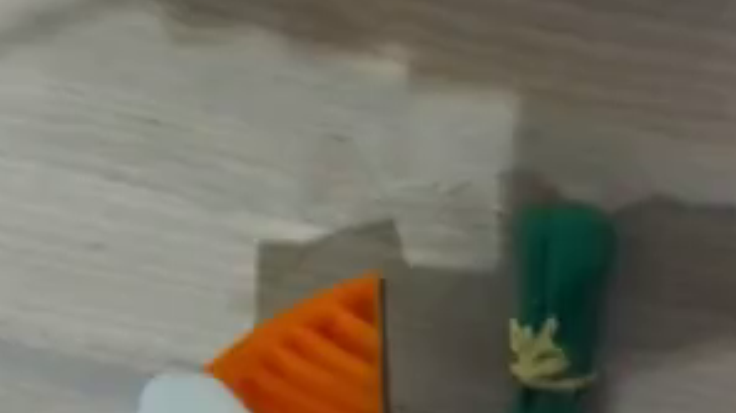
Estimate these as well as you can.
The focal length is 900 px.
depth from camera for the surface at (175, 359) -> roughly 10.1 in
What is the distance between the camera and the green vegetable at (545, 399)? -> roughly 9.1 in
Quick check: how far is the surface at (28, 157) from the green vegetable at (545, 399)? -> roughly 6.1 in
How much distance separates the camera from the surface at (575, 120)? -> roughly 9.4 in
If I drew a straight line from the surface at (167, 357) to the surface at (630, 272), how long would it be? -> roughly 5.2 in
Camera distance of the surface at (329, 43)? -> roughly 9.5 in
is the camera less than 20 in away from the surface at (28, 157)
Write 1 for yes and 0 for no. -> 1
